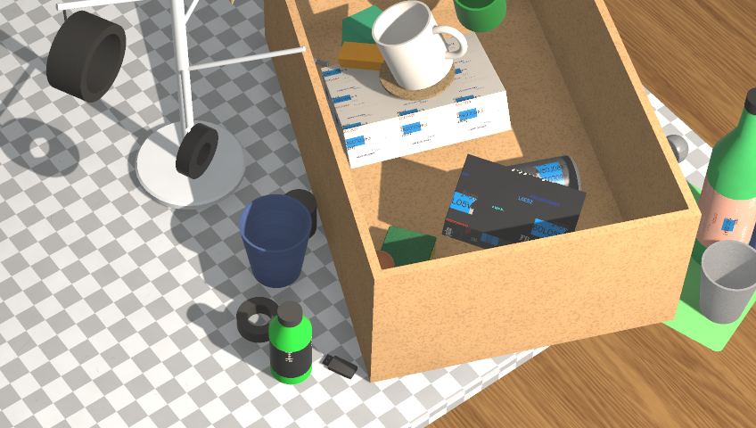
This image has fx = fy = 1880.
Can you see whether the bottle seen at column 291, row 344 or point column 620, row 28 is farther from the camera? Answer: Point column 620, row 28.
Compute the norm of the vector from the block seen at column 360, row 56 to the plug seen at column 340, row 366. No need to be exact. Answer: 0.4 metres.
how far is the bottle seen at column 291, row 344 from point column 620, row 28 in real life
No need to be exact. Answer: 1.9 metres.
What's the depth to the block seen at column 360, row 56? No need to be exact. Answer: 2.5 metres.
